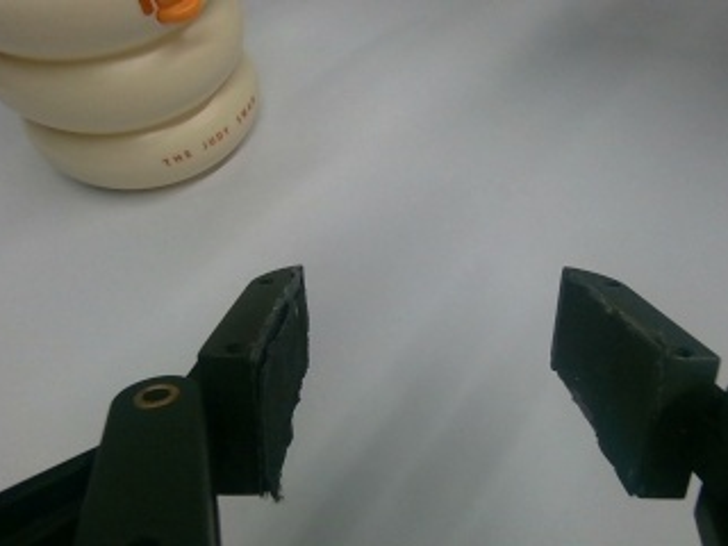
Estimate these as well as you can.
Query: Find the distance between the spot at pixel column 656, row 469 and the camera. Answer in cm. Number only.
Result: 7.2
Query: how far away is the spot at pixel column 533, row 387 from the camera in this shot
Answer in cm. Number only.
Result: 17.8
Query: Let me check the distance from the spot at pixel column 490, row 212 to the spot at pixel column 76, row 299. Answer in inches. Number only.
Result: 6.9
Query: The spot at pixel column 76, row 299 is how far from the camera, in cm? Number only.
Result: 20.2
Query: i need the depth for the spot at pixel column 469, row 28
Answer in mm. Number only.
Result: 290
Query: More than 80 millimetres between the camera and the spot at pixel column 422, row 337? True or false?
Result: True
